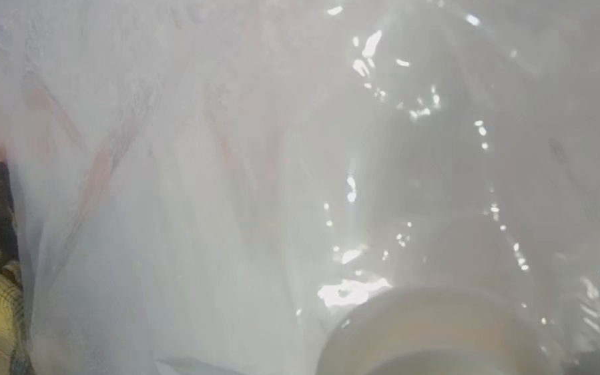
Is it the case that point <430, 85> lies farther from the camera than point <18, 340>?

nope

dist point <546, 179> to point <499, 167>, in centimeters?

0.9

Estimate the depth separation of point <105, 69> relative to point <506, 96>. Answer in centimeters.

13.3

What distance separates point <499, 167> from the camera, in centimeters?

8.7

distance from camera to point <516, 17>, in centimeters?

7.6

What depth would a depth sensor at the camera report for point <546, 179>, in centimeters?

8.2

